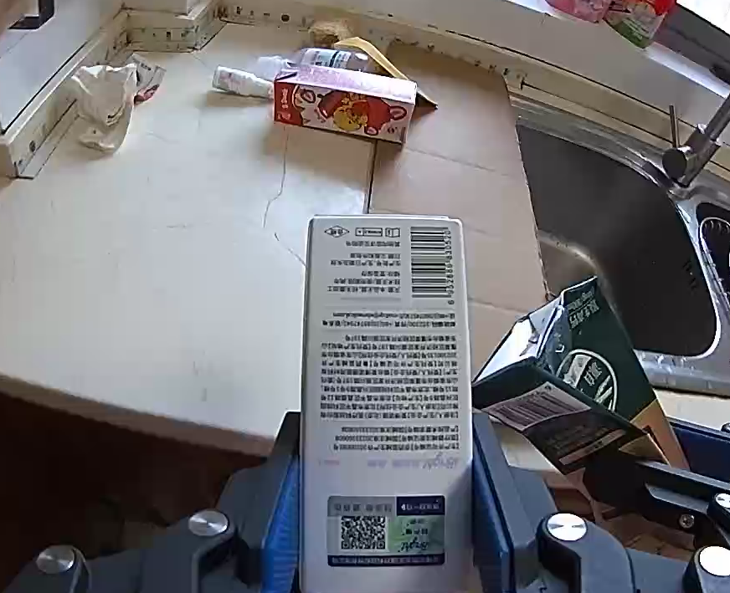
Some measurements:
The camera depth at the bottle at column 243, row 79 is 49.9 centimeters.
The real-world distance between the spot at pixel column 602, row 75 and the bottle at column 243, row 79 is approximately 51.5 centimeters.
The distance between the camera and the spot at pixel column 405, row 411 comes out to 10.4 centimeters.
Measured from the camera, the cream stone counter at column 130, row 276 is 36.1 centimeters away.
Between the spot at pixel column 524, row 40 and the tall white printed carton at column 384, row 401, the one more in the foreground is the tall white printed carton at column 384, row 401.
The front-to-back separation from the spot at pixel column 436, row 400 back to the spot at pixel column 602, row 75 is 55.2 centimeters.
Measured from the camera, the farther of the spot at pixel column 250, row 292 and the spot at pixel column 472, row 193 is the spot at pixel column 472, row 193.
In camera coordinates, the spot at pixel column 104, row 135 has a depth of 42.7 centimeters.
